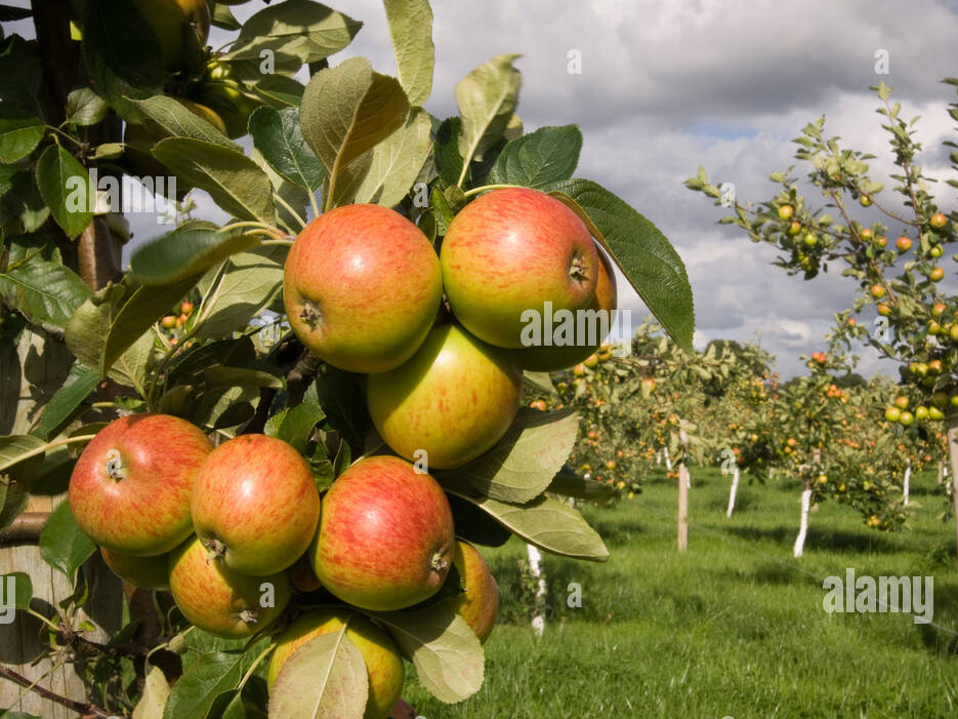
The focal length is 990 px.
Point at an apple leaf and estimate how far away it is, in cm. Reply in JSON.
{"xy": [404, 20], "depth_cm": 45.5}
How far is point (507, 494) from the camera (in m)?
0.487
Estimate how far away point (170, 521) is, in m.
0.459
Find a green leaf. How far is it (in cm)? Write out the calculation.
Location: (636, 253)
Opposite edges: (576, 181), (695, 332)
Apparent size = √((695 - 576)² + (332 - 181)²) = 192 px
Actual size ≈ 8.7 cm
Distance = focal length · actual size / apparent size = 990 · 8.7 / 192 = 44.9 cm
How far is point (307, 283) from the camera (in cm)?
41.2
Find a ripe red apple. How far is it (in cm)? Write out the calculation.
Location: (362, 287)
Opposite edges: (352, 204), (372, 372)
Apparent size = √((372 - 352)² + (372 - 204)²) = 169 px
Actual size ≈ 7.0 cm
Distance = focal length · actual size / apparent size = 990 · 7.0 / 169 = 41.0 cm
